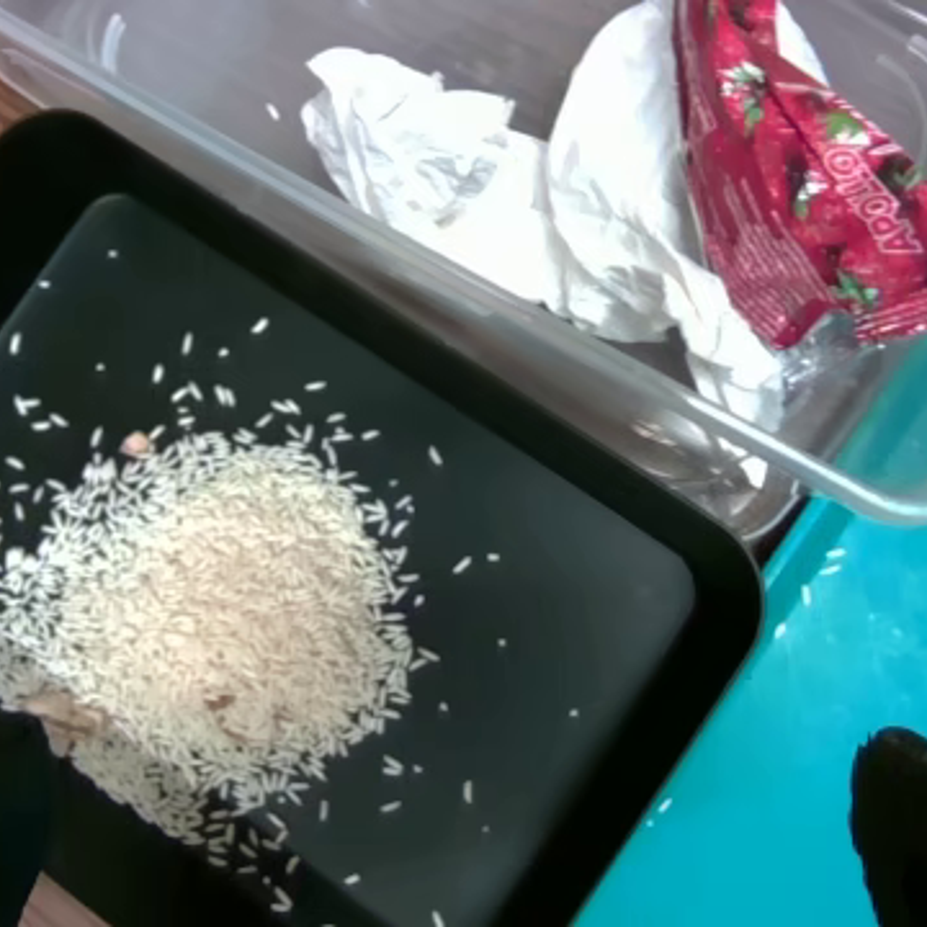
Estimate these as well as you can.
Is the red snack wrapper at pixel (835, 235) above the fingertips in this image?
Yes

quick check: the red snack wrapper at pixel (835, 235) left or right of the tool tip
Right

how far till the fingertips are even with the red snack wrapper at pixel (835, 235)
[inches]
Approximately 5.6 inches

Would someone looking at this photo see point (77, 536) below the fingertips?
No

